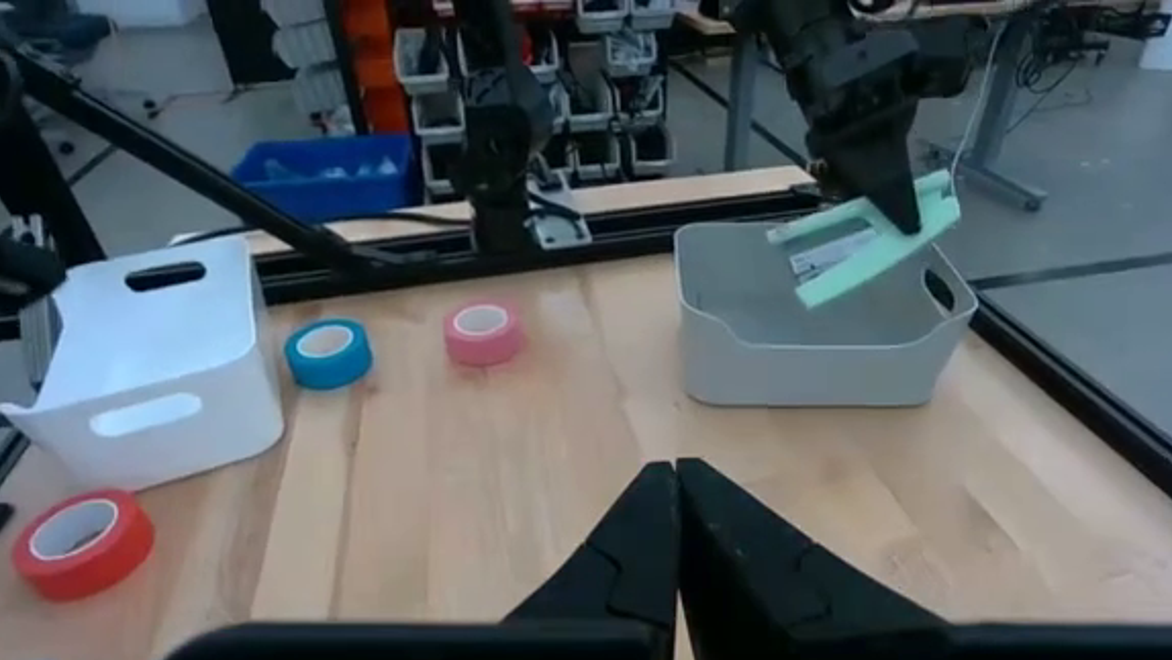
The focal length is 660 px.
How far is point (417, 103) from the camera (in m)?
2.161
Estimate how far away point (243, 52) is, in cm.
380.9
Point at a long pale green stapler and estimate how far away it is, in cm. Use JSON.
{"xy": [846, 246], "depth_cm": 45.6}
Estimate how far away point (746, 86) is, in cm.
245.6
